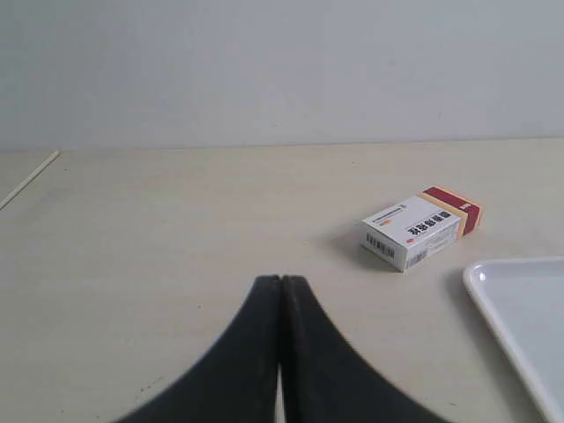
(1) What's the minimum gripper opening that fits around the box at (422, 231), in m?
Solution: 0.06 m wide.
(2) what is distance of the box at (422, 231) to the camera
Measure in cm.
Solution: I'd estimate 42 cm.
